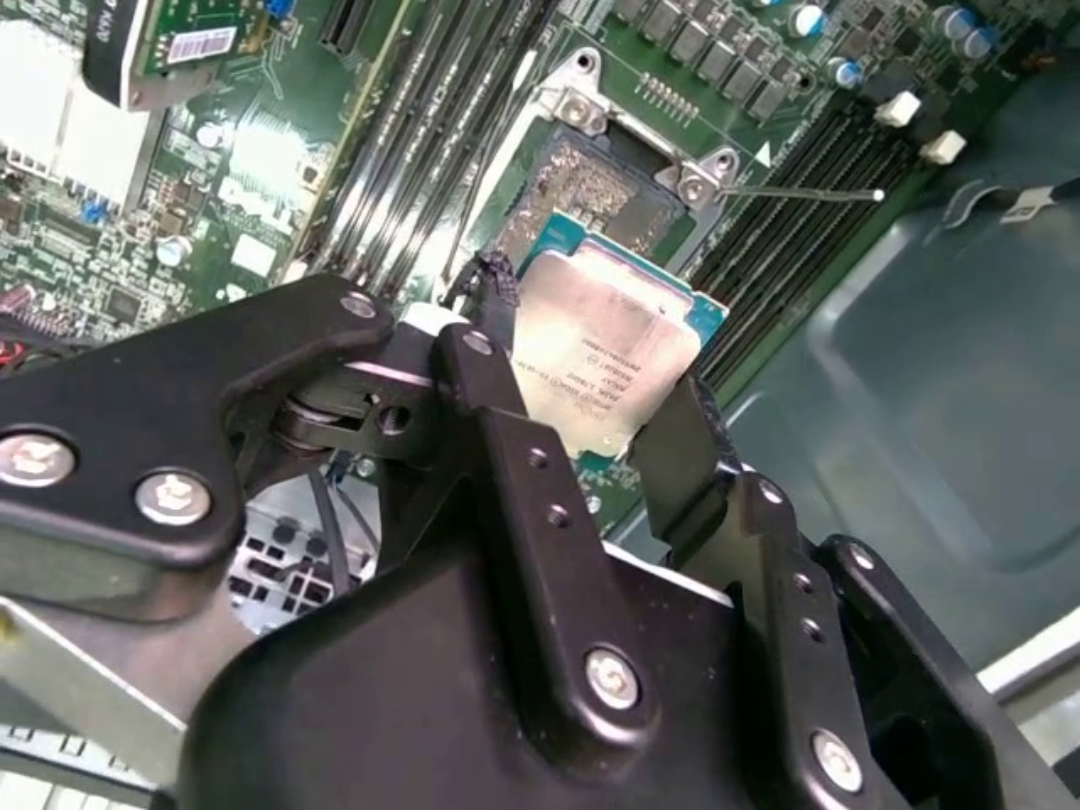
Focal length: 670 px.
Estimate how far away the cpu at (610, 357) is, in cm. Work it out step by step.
Actual span ≈ 4.1 cm
Endpoints: (520, 304), (668, 392)
Span in pixels = √((668 − 520)² + (392 − 304)²) = 172 px
Distance from the camera = focal length × actual span / span in pixels = 670 × 4.1 / 172 = 16.0 cm
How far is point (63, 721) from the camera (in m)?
0.062
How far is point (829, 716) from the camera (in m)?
0.074
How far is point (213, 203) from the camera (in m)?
0.231
